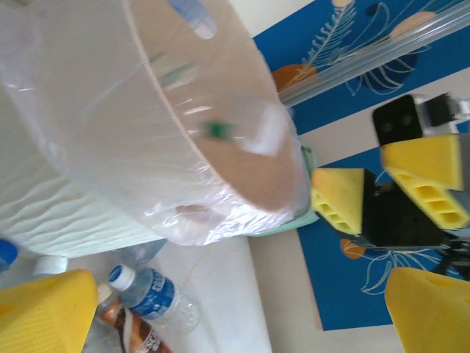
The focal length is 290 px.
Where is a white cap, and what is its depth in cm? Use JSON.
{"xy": [123, 275], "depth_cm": 38.8}
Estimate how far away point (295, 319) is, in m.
0.778
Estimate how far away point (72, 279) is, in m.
0.084
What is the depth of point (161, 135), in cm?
16.2
